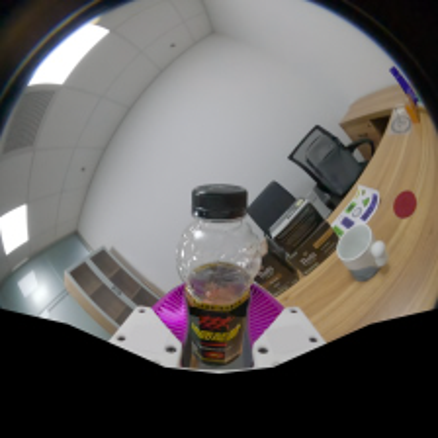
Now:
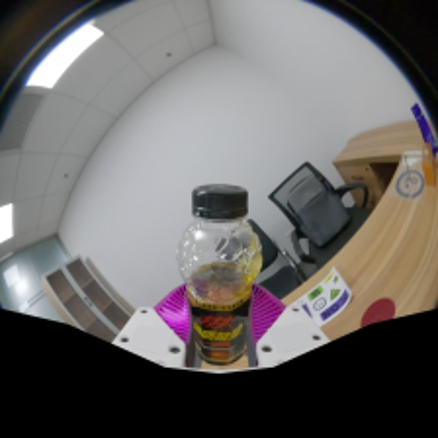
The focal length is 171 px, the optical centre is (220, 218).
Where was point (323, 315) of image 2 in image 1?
[363, 217]
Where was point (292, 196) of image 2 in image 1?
[309, 153]
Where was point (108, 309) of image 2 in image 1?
[137, 296]
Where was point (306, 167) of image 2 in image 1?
[316, 129]
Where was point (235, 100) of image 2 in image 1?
[243, 79]
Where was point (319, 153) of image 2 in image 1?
[326, 119]
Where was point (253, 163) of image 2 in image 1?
[268, 131]
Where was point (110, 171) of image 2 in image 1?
[129, 156]
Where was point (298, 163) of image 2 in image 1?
[308, 128]
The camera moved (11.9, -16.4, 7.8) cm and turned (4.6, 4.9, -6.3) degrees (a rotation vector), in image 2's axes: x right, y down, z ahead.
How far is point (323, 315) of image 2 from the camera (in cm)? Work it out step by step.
Match in image 1: (363, 217)
Lens distortion: too large to triangulate
Estimated depth ≈ 30.3 cm
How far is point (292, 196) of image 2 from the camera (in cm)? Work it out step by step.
Match in image 1: (309, 153)
Lens distortion: too large to triangulate
Estimated depth ≈ 102.2 cm
